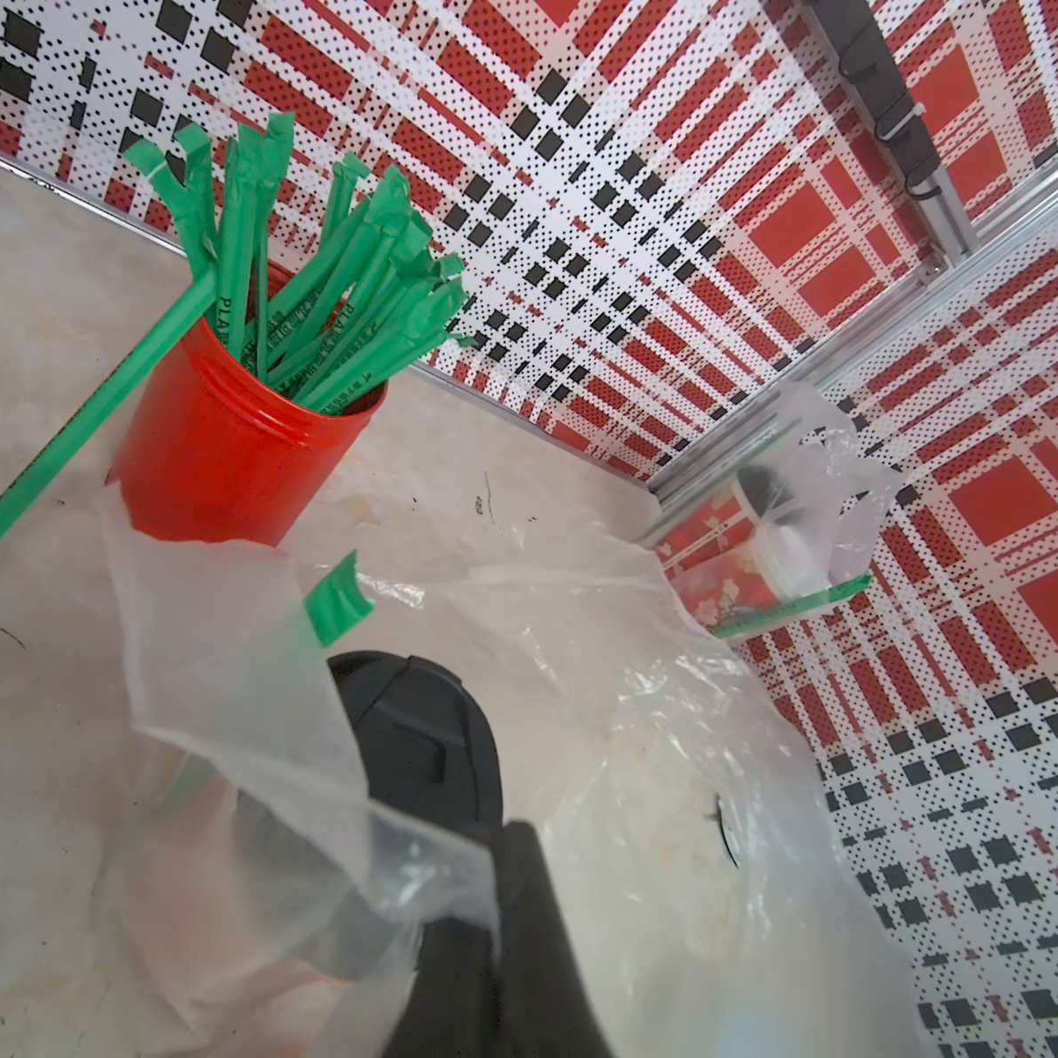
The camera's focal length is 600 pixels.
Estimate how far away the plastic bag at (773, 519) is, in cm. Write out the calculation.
True size ≈ 15.7 cm
Endpoints: (726, 481), (851, 582)
Apparent size = √((851 − 726)² + (582 − 481)²) = 161 px
Distance from the camera = focal length × true size / apparent size = 600 × 15.7 / 161 = 58.5 cm
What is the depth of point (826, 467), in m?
0.55
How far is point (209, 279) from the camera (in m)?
0.26
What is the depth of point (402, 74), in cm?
48.1
